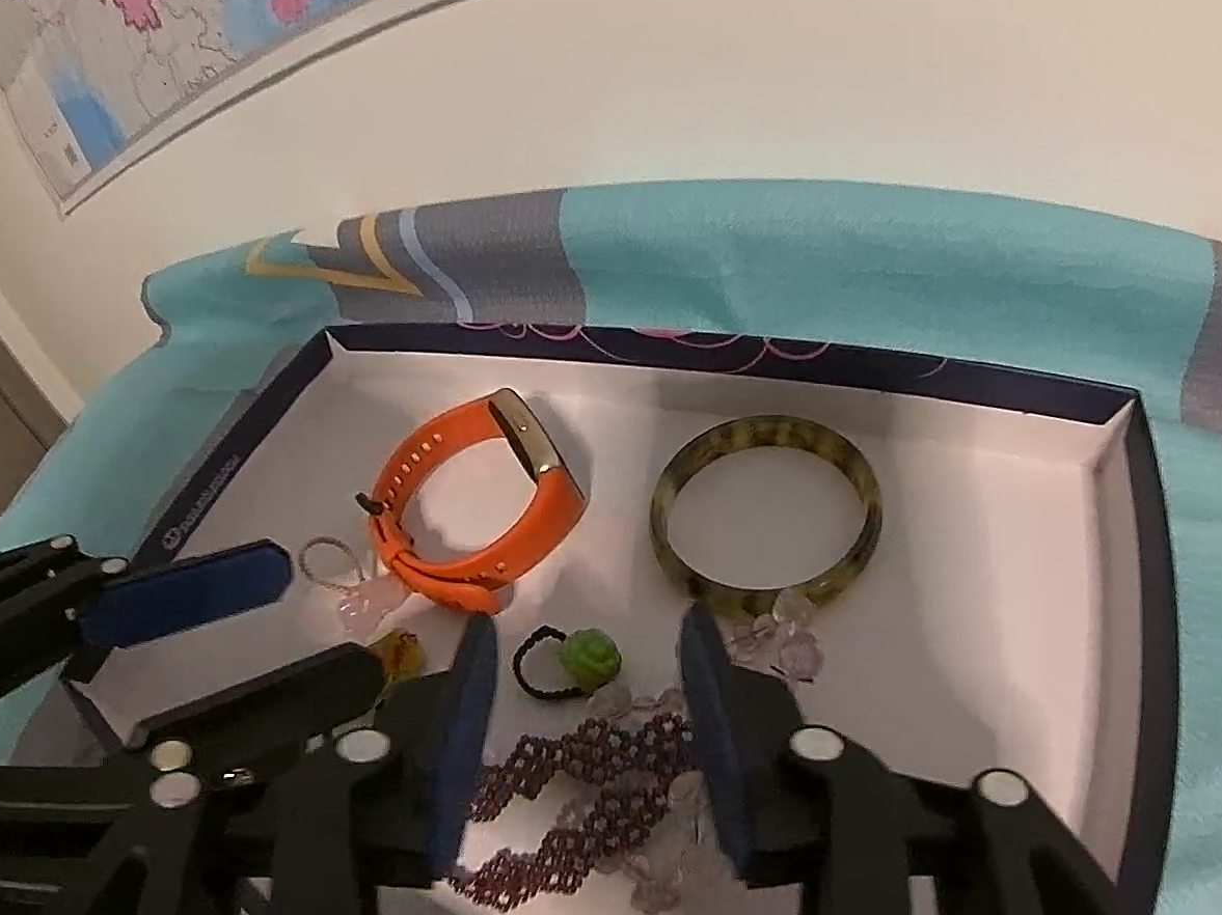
Q1. Estimate the distance that separates the green bead at pixel (590, 654) and the orange watch at pixel (463, 584). Answer in inches.
A1. around 1.5 inches

Q2. width of the orange watch in inches?
A2. around 2.3 inches

